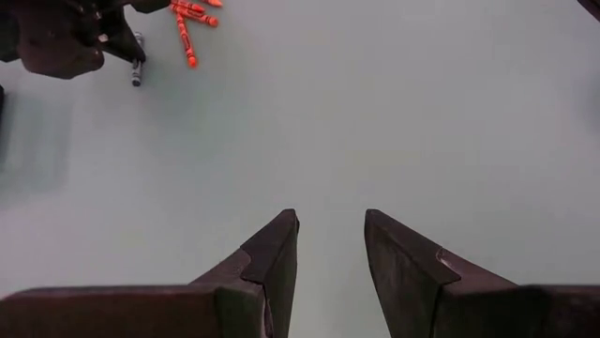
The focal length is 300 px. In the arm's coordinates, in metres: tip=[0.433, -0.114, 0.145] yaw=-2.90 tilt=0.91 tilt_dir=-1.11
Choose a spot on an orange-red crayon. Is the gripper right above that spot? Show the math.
Orange-red crayon: at (190, 55)
Where the gripper would land: (366, 287)
Gap right in the image ≈ -0.167 m
Gap up in the image ≈ 0.251 m
Image right, in the arm's axes = (cos(yaw), sin(yaw)) = (cos(-2.90), sin(-2.90)) = (-0.971, -0.239)
Image up, in the arm's axes = (-sin(yaw), cos(yaw)) = (0.239, -0.971)
Move = gap right * image right + gap up * image up = -0.167 * (-0.971, -0.239) + 0.251 * (0.239, -0.971) = (0.222, -0.204) m
Target = tip + move = (0.433, -0.114) + (0.222, -0.204) = (0.655, -0.318) m
Length of the move = sqrt(0.222^2 + (-0.204)^2) = 0.301 m
Lined up (within 0.02 m)? 0.301 >= 0.02, so no
